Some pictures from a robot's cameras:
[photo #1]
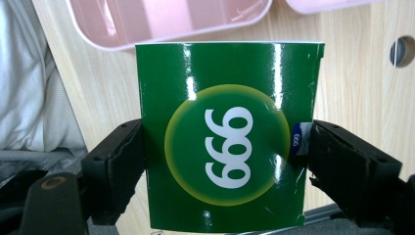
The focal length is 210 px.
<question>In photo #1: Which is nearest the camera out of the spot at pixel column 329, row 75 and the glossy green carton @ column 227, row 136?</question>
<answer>glossy green carton @ column 227, row 136</answer>
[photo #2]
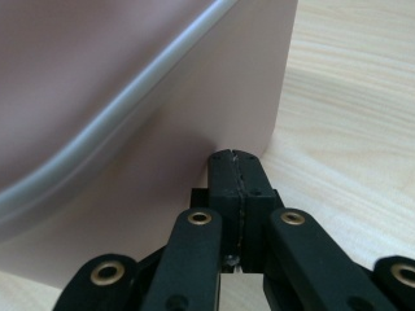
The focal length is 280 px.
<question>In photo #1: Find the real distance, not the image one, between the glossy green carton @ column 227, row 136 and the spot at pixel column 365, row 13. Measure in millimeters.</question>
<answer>368</answer>
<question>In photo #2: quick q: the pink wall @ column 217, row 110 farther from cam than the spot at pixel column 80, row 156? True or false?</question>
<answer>true</answer>
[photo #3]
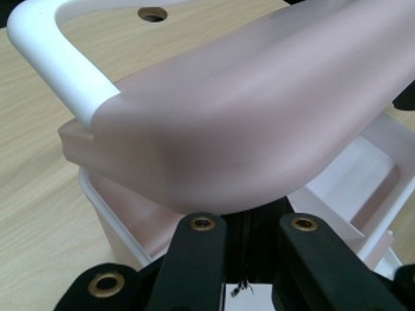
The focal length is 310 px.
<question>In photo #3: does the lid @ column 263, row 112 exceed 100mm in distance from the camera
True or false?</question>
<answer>false</answer>
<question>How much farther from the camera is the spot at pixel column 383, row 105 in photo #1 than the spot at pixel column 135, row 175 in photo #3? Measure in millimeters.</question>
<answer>264</answer>
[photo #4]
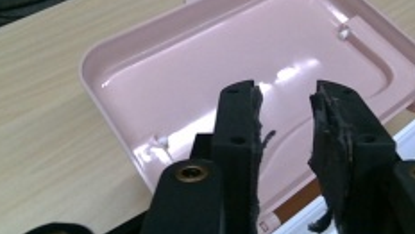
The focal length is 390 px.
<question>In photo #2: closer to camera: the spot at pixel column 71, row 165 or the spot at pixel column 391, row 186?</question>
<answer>spot at pixel column 71, row 165</answer>
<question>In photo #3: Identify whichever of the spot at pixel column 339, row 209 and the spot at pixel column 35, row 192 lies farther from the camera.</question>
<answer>spot at pixel column 35, row 192</answer>
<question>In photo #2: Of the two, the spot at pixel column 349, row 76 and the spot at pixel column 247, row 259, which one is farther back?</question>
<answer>spot at pixel column 349, row 76</answer>
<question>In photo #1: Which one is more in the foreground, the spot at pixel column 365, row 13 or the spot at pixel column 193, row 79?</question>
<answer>spot at pixel column 193, row 79</answer>
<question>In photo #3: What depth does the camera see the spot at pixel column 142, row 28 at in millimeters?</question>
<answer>486</answer>
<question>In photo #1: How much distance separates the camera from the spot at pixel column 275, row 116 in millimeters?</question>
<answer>86</answer>
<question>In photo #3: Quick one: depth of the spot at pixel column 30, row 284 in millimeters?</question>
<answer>255</answer>
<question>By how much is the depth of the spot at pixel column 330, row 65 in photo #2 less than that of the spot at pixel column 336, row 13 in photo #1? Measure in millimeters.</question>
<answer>73</answer>
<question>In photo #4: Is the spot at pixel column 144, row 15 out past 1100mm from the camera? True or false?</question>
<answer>false</answer>
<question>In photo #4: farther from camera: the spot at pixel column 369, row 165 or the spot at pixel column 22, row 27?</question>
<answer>spot at pixel column 22, row 27</answer>
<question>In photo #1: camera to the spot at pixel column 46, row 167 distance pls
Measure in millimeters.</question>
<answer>421</answer>
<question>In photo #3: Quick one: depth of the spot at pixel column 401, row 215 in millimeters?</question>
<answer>352</answer>
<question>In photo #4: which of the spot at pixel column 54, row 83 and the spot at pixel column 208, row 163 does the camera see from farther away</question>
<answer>spot at pixel column 54, row 83</answer>
